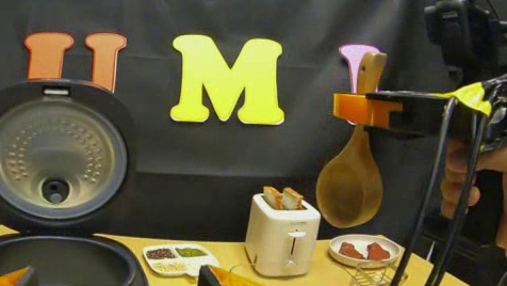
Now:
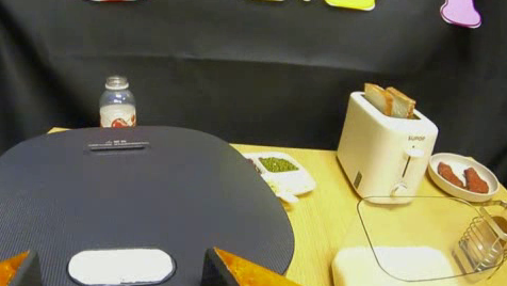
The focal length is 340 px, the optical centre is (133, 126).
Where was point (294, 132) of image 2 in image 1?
[209, 230]
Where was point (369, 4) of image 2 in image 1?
[278, 119]
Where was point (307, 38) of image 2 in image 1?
[223, 152]
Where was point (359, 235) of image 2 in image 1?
out of view
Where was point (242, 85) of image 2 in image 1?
[166, 192]
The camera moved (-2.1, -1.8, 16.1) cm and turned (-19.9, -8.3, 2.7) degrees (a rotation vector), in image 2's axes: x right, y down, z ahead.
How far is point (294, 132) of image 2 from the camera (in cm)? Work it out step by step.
Match in image 1: (209, 230)
Lens distortion: too large to triangulate
Depth by eye ≈ 72.5 cm
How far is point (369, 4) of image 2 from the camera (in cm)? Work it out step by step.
Match in image 1: (278, 119)
Lens distortion: too large to triangulate
Depth by eye ≈ 58.6 cm
